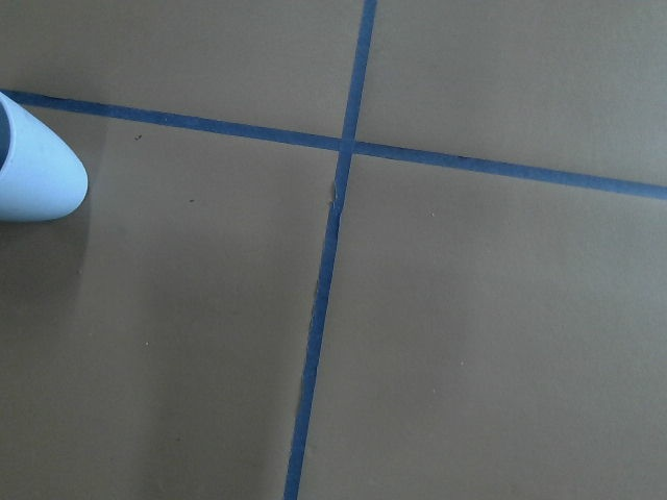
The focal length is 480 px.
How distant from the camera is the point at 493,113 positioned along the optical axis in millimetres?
376

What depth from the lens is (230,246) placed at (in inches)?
14.50

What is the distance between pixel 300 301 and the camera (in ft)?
1.200

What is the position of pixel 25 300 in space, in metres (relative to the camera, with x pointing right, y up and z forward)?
(-0.235, -0.040, 0.365)

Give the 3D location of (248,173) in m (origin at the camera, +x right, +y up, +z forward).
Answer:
(-0.067, 0.058, 0.372)

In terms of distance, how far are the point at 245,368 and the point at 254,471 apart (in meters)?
0.076

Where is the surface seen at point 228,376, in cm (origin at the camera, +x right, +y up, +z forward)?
(-8.0, -9.6, 36.2)

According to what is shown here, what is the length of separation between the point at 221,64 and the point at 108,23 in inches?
3.78

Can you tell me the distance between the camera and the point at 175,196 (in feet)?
1.217

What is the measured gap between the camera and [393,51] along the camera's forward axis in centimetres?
38.0

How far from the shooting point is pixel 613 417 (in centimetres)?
36.1

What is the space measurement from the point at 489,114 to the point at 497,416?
0.231 meters

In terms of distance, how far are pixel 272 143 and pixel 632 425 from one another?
13.65 inches

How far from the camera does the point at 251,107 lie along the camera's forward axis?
1.234ft

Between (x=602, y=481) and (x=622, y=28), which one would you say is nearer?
(x=602, y=481)

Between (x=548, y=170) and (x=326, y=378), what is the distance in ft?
0.767

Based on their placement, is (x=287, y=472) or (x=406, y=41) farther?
(x=406, y=41)

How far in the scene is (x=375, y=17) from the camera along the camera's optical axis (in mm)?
381

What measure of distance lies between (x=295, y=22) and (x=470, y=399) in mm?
322

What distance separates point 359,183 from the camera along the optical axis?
0.372 m
